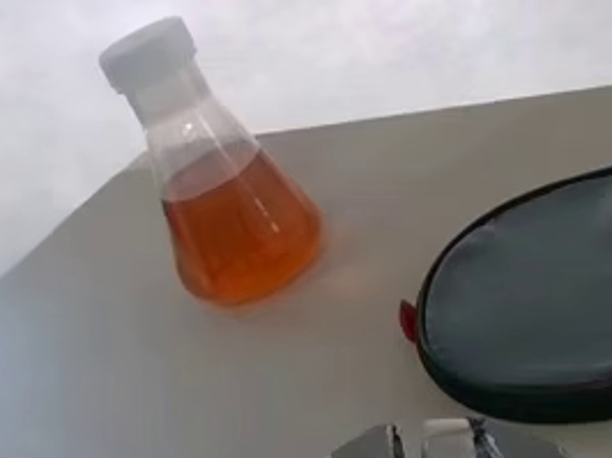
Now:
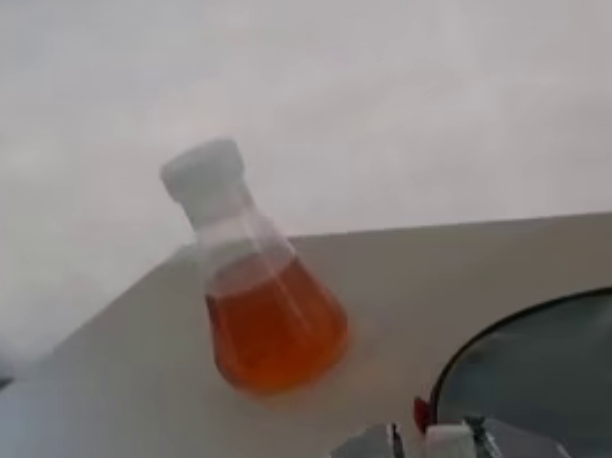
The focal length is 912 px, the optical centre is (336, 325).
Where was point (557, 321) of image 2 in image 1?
[558, 207]
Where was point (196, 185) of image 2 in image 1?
[142, 72]
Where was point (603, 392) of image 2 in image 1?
out of view
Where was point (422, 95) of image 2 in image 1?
out of view
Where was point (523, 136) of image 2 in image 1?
[506, 10]
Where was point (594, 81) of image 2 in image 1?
out of view
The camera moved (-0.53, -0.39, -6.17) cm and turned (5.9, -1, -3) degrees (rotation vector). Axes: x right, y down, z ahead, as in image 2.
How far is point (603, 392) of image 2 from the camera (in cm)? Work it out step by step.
In image 1: out of view, so can't triangulate
Estimated depth ≈ 47.0 cm
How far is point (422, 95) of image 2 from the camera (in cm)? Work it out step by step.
In image 1: out of view, so can't triangulate
Estimated depth ≈ 95.3 cm
